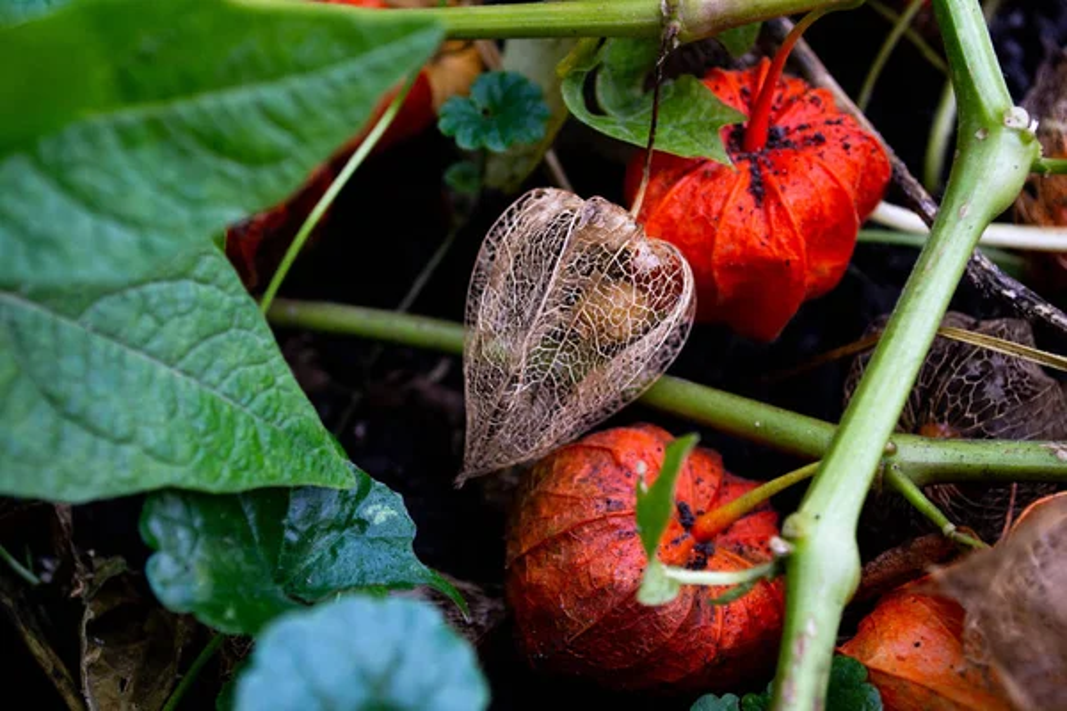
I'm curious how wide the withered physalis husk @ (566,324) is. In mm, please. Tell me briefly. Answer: The withered physalis husk @ (566,324): about 36 mm.
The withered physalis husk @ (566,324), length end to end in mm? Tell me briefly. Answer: Estimated 55 mm.
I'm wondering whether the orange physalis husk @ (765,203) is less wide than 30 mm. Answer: no
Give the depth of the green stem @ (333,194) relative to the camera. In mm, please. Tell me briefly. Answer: Approximately 301 mm.
